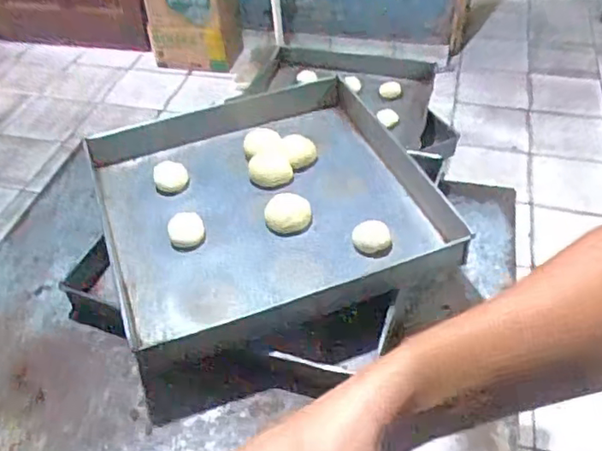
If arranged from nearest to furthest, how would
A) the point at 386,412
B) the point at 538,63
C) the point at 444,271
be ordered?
the point at 386,412
the point at 444,271
the point at 538,63

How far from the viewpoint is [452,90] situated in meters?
2.401

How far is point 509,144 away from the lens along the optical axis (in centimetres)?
246.1

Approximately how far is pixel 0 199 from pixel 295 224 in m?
1.926

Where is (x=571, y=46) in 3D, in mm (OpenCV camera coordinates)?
(1074, -711, 2434)

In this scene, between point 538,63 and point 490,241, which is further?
point 538,63

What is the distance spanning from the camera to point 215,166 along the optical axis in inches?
41.27

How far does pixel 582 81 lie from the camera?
2369mm

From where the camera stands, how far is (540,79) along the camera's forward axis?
2286 mm

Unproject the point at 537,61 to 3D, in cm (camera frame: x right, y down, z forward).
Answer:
(91.6, -63.5, 237.8)

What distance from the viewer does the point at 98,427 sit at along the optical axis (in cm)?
79.1

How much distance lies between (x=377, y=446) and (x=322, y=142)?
756mm

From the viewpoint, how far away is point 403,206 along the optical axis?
0.955 m

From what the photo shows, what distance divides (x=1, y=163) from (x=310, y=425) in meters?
2.693

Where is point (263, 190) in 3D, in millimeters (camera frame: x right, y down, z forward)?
(-61, -57, 1004)

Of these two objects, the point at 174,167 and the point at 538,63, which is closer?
the point at 174,167

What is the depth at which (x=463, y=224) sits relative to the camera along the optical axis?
3.011 feet

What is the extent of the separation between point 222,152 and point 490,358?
2.535 ft

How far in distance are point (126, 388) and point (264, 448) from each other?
56.6 centimetres

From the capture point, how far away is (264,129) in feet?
3.370

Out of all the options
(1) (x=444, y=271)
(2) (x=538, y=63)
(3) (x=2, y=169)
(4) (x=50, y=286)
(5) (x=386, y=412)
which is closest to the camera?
(5) (x=386, y=412)

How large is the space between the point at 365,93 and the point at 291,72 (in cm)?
44.0

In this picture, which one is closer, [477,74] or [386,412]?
[386,412]
